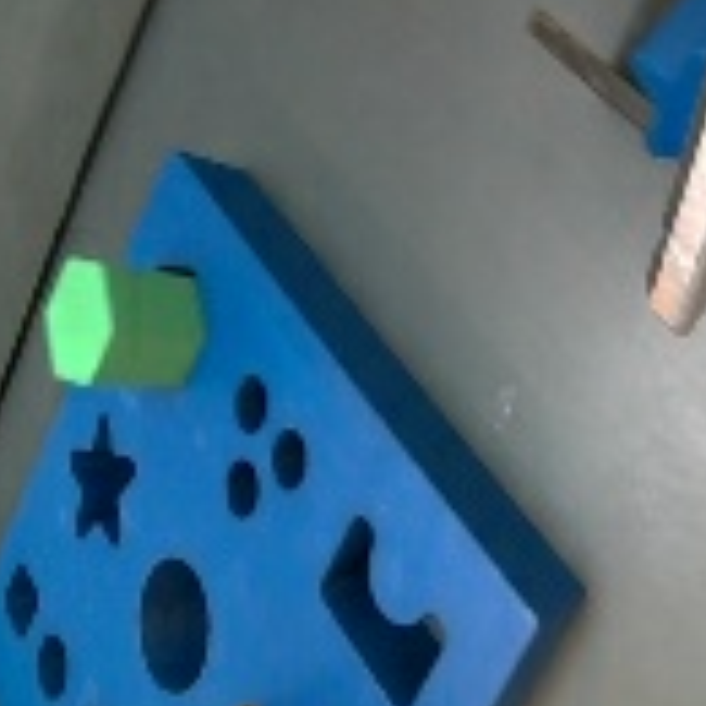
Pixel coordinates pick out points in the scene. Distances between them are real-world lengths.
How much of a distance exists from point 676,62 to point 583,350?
119mm

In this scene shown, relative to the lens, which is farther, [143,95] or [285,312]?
[143,95]

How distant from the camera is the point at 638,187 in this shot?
321 millimetres

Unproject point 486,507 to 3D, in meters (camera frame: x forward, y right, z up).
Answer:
(0.328, 0.051, -0.044)

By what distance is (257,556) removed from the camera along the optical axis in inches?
14.17

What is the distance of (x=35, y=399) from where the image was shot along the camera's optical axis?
0.526 metres

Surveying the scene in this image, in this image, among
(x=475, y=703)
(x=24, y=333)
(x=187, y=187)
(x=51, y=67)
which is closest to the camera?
(x=475, y=703)

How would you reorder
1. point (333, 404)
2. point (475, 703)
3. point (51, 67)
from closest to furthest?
point (475, 703)
point (333, 404)
point (51, 67)

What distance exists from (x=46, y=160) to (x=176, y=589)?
207 mm

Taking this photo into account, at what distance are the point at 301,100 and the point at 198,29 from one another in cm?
8.2

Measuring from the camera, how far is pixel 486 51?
1.180ft

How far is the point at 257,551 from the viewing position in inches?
14.17

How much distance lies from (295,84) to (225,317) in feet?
0.337

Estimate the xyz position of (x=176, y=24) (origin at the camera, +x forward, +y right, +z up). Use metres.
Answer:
(0.468, -0.097, 0.137)

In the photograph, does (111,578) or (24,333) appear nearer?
(111,578)

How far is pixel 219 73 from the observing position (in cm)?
44.9

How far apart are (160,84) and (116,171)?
47 mm

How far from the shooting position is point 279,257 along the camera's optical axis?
0.381 meters

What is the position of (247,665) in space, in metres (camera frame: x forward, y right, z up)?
(0.362, -0.042, -0.094)

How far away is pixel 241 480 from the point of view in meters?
0.378

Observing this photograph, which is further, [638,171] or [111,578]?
[111,578]

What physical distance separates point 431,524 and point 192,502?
119 millimetres

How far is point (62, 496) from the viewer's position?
43.2 centimetres
